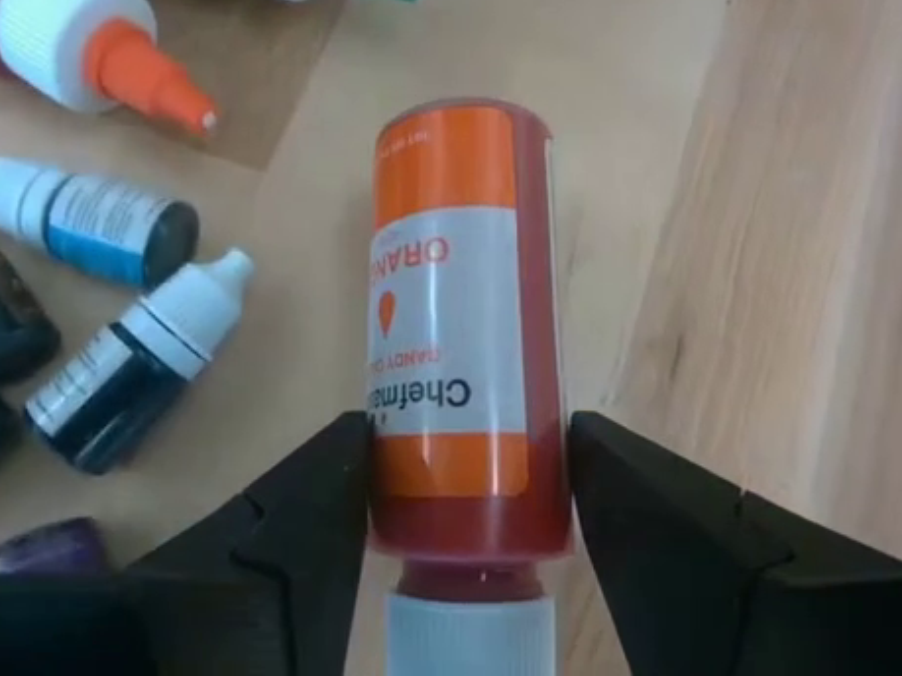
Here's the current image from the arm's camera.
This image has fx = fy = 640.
Prompt: open gripper how much for the small bottle at 95,409?
Response: 16 mm

Prompt: How far does the small bottle at 95,409 extend at its longest?
Response: 48 mm

